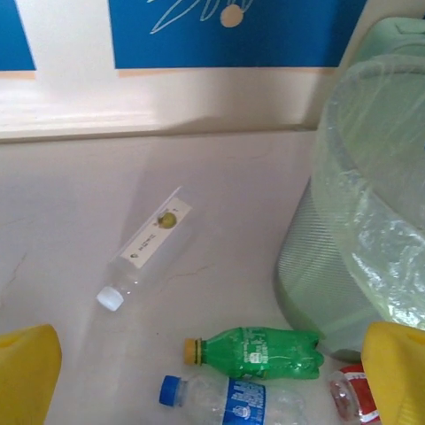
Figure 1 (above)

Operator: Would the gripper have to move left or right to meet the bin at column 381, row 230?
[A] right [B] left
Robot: [A]
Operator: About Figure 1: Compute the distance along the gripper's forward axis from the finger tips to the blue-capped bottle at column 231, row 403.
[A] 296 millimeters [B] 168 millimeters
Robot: [B]
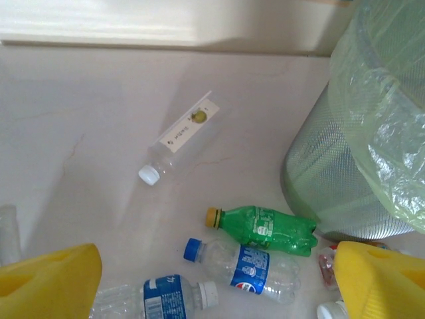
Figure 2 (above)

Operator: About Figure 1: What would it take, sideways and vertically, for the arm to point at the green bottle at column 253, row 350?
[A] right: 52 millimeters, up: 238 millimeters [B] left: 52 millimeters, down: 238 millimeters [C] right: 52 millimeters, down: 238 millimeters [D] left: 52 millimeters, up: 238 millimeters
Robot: [C]
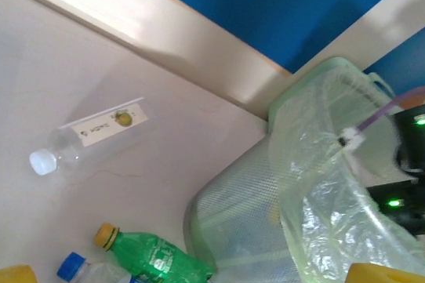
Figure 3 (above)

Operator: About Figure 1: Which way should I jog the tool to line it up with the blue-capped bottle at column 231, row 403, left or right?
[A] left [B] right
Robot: [B]
